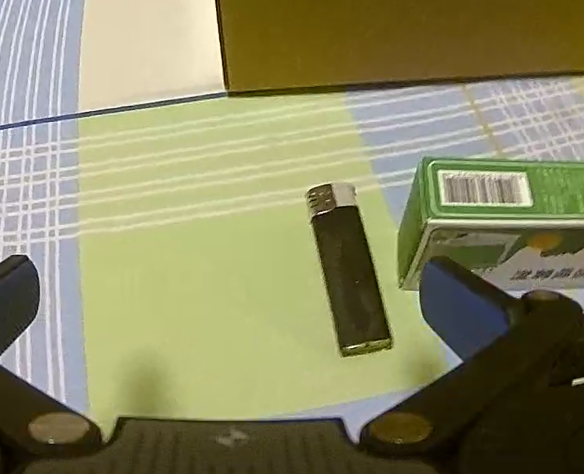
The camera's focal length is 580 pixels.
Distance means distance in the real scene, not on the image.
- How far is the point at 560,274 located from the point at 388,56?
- ~0.14 m.
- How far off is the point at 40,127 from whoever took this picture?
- ~0.30 m.
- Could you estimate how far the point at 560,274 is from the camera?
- ~0.25 m.
